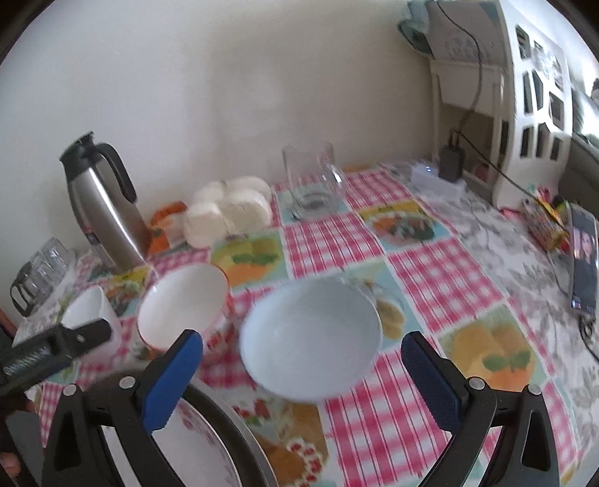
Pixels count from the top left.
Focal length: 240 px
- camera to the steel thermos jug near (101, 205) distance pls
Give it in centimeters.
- 31.3 centimetres.
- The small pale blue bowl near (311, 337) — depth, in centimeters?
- 20.5 centimetres.
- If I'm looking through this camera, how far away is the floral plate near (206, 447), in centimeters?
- 12.4 centimetres.
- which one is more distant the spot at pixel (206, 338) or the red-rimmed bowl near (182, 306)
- The red-rimmed bowl near (182, 306).
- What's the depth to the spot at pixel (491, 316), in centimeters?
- 19.9 centimetres.
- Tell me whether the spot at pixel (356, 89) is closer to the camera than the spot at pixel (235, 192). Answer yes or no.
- No.
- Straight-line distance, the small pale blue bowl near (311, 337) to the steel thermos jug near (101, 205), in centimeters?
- 41.0 centimetres.
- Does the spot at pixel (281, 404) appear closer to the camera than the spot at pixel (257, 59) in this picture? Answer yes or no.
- Yes.
